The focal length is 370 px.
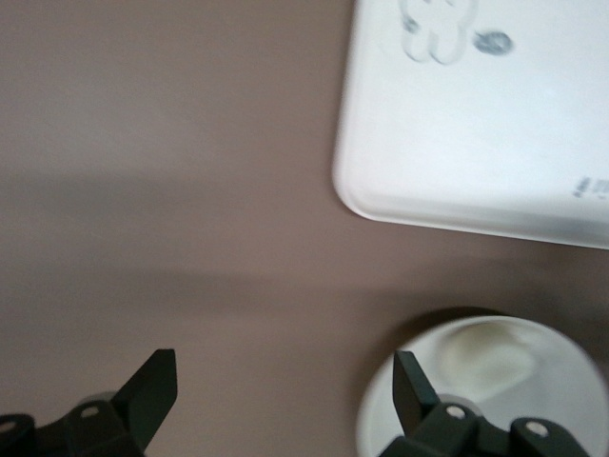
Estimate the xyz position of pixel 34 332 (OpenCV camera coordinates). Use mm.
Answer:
(-224, 82, 300)

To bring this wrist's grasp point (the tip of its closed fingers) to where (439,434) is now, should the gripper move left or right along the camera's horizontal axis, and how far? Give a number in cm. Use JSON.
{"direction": "right", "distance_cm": 4.4}

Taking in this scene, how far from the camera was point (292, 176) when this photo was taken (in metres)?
0.28

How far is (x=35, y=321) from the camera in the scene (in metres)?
0.30

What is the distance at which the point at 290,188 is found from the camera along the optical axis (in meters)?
0.28

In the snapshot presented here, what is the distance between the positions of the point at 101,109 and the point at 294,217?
16.5 cm

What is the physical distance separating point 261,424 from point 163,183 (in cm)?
21.6

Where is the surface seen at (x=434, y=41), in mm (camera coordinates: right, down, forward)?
(90, -135, 259)

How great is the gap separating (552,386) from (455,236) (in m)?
0.14

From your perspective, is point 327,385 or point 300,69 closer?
point 300,69

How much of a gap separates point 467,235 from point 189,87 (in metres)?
0.24

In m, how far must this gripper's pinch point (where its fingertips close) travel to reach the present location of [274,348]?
0.14

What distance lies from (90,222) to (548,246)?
360 millimetres

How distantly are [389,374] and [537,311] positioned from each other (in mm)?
132

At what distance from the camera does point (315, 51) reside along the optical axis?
0.871 ft

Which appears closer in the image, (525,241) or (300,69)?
(300,69)

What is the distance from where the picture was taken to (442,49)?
26.0 centimetres

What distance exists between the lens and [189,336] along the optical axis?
0.30 m

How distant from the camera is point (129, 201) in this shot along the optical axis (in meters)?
0.28

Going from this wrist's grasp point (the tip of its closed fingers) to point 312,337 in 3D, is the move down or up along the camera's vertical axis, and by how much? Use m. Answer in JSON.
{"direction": "down", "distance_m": 0.023}

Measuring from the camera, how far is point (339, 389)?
30.9cm

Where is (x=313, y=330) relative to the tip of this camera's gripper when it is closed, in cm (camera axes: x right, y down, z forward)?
(1.5, 1.8, 13.6)

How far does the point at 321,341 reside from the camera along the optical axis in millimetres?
302

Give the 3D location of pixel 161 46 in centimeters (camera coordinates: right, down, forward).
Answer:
(-10.6, -13.5, 26.5)

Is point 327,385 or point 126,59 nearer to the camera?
point 126,59
